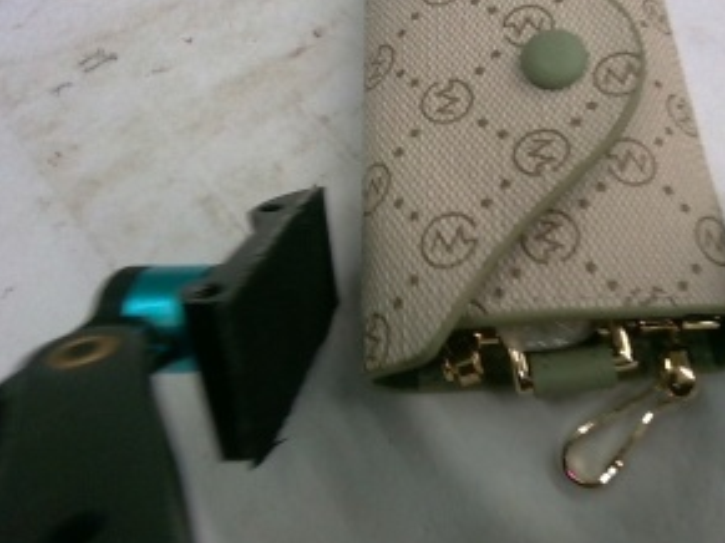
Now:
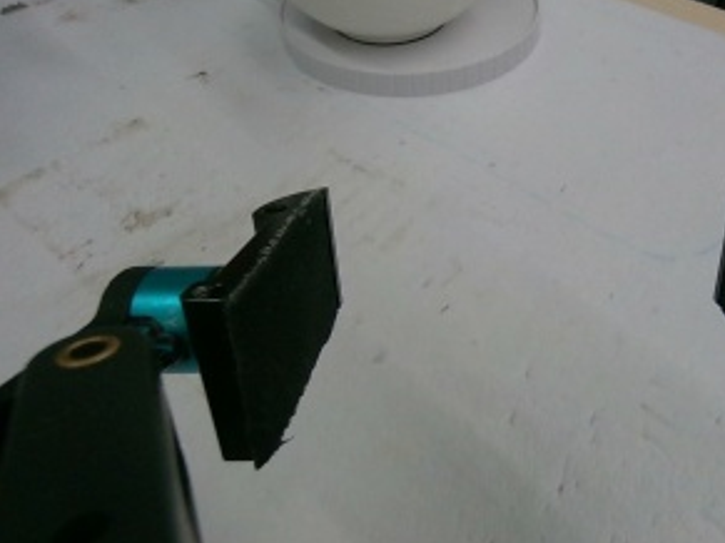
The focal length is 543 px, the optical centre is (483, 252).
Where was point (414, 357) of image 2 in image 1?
hidden
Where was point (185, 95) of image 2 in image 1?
out of view
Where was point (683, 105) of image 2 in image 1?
out of view
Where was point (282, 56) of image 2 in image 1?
out of view
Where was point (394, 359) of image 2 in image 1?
hidden
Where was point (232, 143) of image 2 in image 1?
out of view
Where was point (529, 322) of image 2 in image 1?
out of view
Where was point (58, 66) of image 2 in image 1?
out of view
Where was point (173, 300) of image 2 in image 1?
on the gripper
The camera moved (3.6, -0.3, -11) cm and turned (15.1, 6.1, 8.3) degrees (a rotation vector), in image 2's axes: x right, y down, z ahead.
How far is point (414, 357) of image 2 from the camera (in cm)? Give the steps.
Match in image 1: hidden, so can't triangulate
Depth ~ 20.4 cm
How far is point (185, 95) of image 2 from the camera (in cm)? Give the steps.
Match in image 1: out of view, so can't triangulate
Depth ~ 30.4 cm
